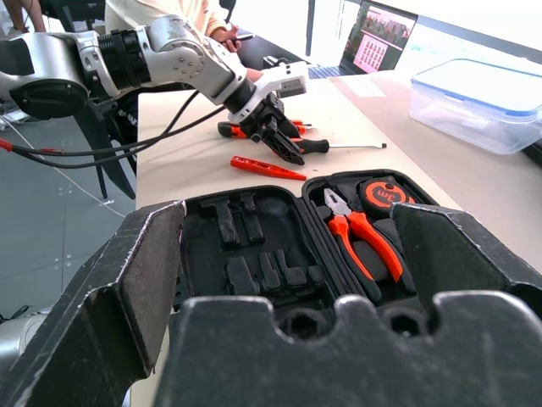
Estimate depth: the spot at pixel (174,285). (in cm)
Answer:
9.2
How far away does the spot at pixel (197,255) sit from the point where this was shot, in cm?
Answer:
33.5
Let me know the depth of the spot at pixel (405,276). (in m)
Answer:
0.298
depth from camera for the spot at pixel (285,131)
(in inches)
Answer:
19.3
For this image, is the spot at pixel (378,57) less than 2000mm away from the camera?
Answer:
Yes
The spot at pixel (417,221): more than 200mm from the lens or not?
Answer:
No
